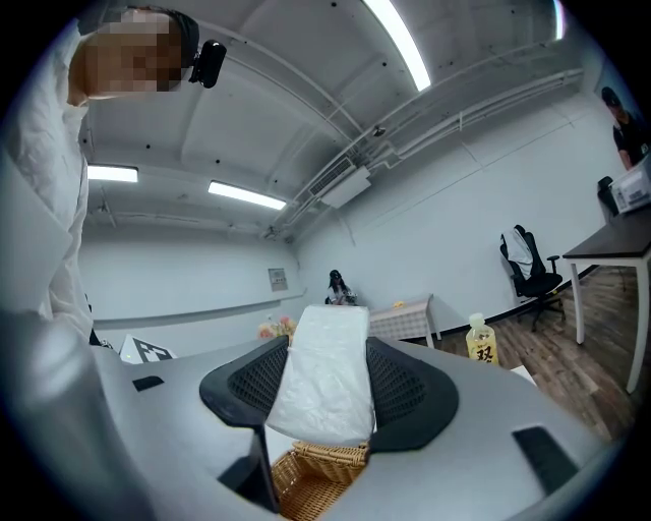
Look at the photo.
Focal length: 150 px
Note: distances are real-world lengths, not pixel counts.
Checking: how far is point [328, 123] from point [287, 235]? 275 cm
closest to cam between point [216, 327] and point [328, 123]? point [328, 123]
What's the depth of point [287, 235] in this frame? 392 cm
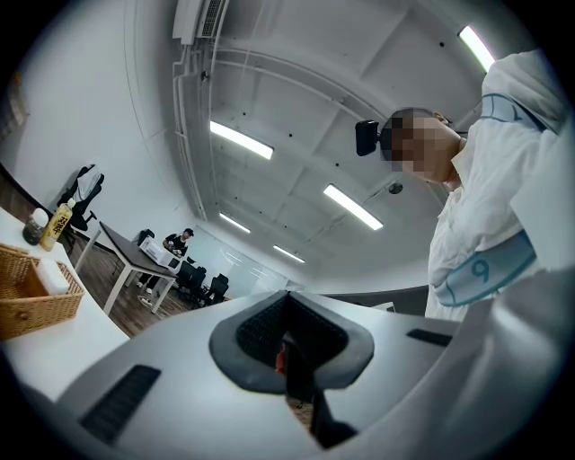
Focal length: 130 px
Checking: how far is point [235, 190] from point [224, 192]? 69 cm
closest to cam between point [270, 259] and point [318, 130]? point [318, 130]
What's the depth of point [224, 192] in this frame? 471 cm
